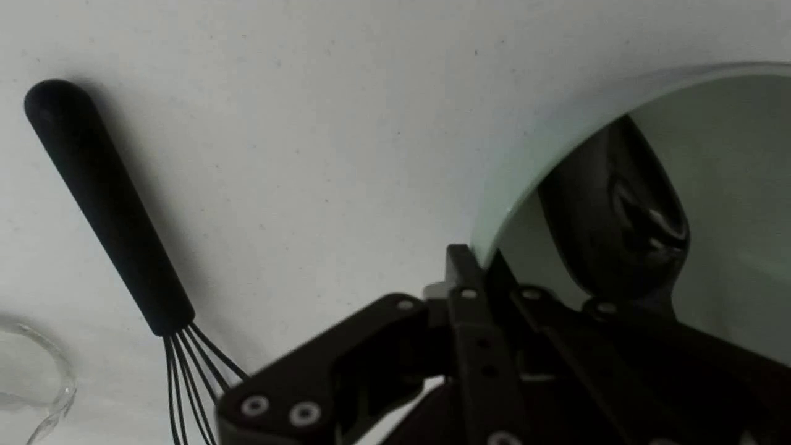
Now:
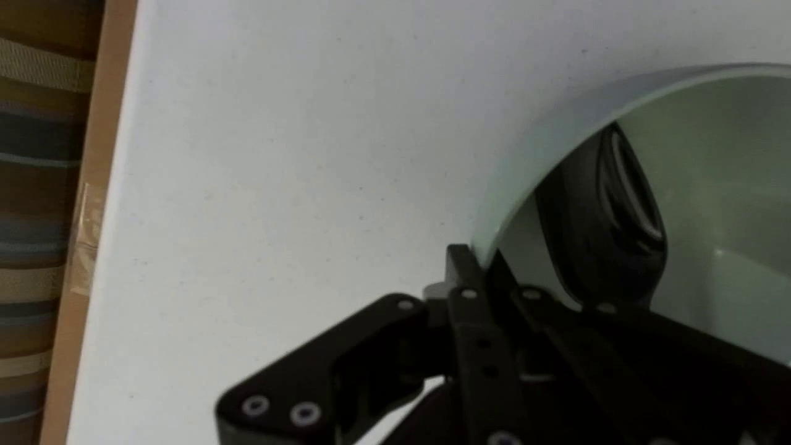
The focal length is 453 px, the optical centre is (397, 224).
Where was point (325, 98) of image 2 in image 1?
out of view
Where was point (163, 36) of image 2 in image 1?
out of view
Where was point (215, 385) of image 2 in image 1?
out of view
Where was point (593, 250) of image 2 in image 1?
moved
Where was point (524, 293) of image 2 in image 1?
on the gripper
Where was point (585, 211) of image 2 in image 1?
moved
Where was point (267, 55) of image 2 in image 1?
out of view
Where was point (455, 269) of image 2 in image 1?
on the gripper
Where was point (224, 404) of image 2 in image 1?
on the gripper
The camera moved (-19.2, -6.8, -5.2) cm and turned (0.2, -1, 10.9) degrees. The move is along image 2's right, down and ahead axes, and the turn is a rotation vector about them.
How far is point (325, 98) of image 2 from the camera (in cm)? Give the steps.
In image 1: out of view, so can't triangulate
Depth: about 19.6 cm
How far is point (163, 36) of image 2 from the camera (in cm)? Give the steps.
In image 1: out of view, so can't triangulate
Depth: about 18.1 cm
